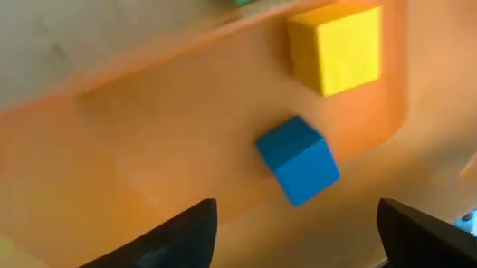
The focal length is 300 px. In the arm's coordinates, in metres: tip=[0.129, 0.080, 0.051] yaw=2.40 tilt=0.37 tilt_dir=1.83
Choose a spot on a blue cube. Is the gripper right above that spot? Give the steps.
Blue cube: at (297, 162)
Where the gripper would land: (268, 156)
Gap right in the image ≈ 0.012 m
Gap up in the image ≈ -0.001 m
Image right, in the arm's axes = (cos(yaw), sin(yaw)) = (cos(2.40), sin(2.40)) = (-0.737, 0.675)
Image up, in the arm's axes = (-sin(yaw), cos(yaw)) = (-0.675, -0.737)
Move = gap right · image right + gap up · image up = 0.012 · (-0.737, 0.675) + (-0.001) · (-0.675, -0.737) = (-0.008, 0.009) m
New position = tip + move = (0.129, 0.080) + (-0.008, 0.009) = (0.121, 0.089) m
Distance to move = √((-0.008)² + 0.009²) = 0.012 m
Lined up (within 0.02 m)? 0.012 < 0.02, so yes
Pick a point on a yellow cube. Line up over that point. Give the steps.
Yellow cube: at (337, 47)
Where the gripper would land: (268, 156)
Gap right in the image ≈ 0.025 m
Gap up in the image ≈ 0.051 m
Image right, in the arm's axes = (cos(yaw), sin(yaw)) = (cos(2.40), sin(2.40)) = (-0.737, 0.675)
Image up, in the arm's axes = (-sin(yaw), cos(yaw)) = (-0.675, -0.737)
Move = gap right · image right + gap up · image up = 0.025 · (-0.737, 0.675) + 0.051 · (-0.675, -0.737) = (-0.053, -0.021) m
New position = tip + move = (0.129, 0.080) + (-0.053, -0.021) = (0.076, 0.059) m
Distance to move = √((-0.053)² + (-0.021)²) = 0.057 m
Lined up already (within 0.02 m)? 0.057 ≥ 0.02, so no
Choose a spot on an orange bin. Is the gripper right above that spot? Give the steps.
Orange bin: at (166, 118)
Where the gripper would land: (268, 156)
Gap right in the image ≈ -0.044 m
Gap up in the image ≈ 0.019 m
Image right, in the arm's axes = (cos(yaw), sin(yaw)) = (cos(2.40), sin(2.40)) = (-0.737, 0.675)
Image up, in the arm's axes = (-sin(yaw), cos(yaw)) = (-0.675, -0.737)
Move = gap right · image right + gap up · image up = -0.044 · (-0.737, 0.675) + 0.019 · (-0.675, -0.737) = (0.020, -0.044) m
New position = tip + move = (0.129, 0.080) + (0.020, -0.044) = (0.149, 0.036) m
Distance to move = √(0.020² + (-0.044)²) = 0.048 m
Lined up (within 0.02 m)? 0.048 ≥ 0.02, so no
